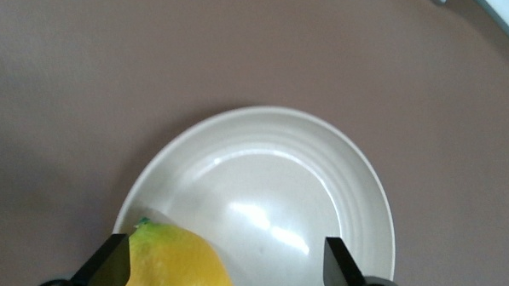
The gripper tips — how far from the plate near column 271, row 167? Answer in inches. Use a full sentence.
The plate near column 271, row 167 lies roughly 3.2 inches from the fingertips.

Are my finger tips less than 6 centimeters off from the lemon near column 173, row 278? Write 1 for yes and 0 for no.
1

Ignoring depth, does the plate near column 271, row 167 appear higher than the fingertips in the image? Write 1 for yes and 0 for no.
1.

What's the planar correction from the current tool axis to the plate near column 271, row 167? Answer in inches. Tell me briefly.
It's 1.0 inches to the right and 1.1 inches up.

